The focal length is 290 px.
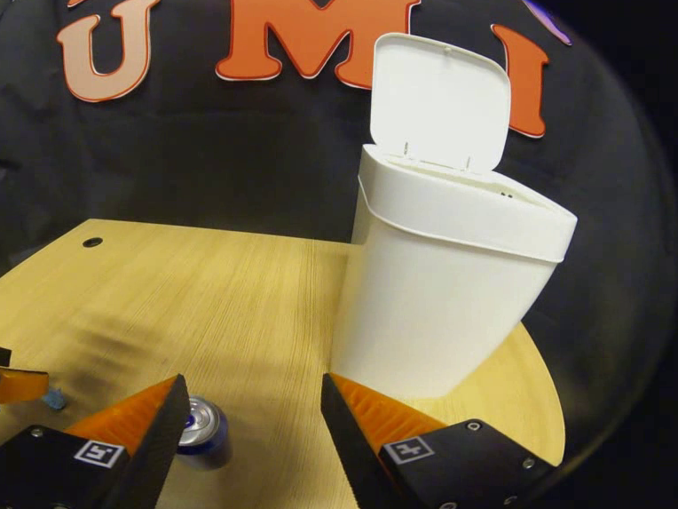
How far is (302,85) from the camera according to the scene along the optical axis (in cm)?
39.7

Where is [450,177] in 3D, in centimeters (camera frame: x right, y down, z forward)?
(15.1, -10.9, 33.7)

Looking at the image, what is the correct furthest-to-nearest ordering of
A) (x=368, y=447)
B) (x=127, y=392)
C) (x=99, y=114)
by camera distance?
(x=99, y=114), (x=127, y=392), (x=368, y=447)

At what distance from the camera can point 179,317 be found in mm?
355

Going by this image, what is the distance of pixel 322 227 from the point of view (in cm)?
60.1

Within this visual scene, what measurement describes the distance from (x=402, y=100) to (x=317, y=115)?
0.169m

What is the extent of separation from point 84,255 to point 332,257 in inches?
20.95

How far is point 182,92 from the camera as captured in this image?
0.379 meters

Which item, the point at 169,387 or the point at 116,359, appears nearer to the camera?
the point at 169,387

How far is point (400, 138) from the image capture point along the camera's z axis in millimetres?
361

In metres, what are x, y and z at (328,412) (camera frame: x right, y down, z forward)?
(0.001, 0.093, 0.129)

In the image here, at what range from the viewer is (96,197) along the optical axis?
502 millimetres

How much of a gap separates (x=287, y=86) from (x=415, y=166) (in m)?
0.265

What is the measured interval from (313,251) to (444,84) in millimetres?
433

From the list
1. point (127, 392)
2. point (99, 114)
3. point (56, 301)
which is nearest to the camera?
point (127, 392)

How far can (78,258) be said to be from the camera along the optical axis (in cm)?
39.9

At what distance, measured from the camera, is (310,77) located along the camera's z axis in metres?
0.386

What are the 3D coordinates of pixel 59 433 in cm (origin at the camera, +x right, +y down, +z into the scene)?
(-8.6, 7.3, 3.9)

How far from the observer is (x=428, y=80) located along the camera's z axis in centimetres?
30.3

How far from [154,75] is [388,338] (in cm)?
59.8

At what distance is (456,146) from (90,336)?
0.599 meters

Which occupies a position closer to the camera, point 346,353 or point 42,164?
point 346,353
